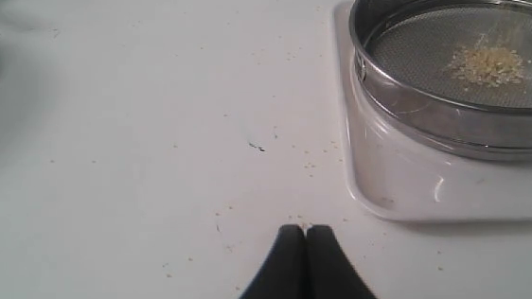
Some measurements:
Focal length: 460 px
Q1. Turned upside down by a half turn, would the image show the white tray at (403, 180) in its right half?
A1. no

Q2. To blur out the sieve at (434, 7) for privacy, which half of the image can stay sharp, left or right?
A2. left

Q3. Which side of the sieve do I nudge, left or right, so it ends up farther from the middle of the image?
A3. left

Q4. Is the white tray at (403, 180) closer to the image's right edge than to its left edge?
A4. yes

